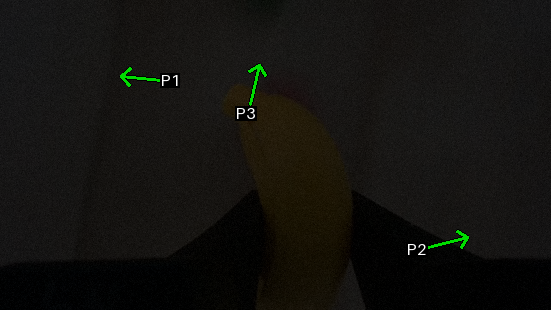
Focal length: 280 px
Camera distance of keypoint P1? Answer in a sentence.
Keypoint P1 sits about 5.4 inches away.
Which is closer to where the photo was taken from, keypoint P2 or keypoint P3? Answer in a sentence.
Pretty sure it's keypoint P3.
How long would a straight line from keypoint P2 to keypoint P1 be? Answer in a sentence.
My estimate is 9.2 inches.
